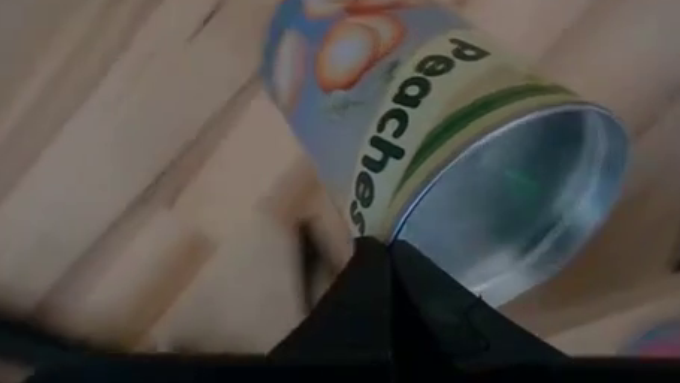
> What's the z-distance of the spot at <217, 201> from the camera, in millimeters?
approximately 302 millimeters
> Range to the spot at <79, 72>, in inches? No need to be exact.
approximately 10 inches
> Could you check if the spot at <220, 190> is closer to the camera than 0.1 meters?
nope
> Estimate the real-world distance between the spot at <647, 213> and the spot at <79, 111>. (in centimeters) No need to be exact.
approximately 48 centimeters
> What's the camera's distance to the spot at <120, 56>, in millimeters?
approximately 247 millimeters
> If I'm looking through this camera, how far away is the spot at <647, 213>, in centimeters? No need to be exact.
approximately 45 centimeters
